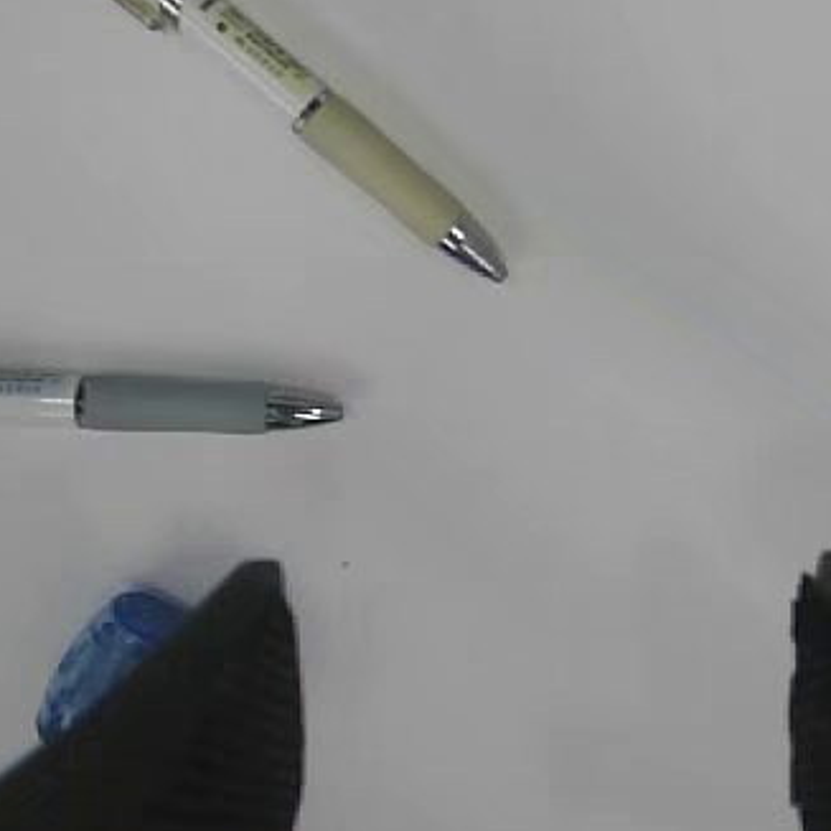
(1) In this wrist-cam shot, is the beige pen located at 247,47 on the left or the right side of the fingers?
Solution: Left
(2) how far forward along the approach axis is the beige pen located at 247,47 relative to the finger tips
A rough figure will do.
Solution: About 16 cm
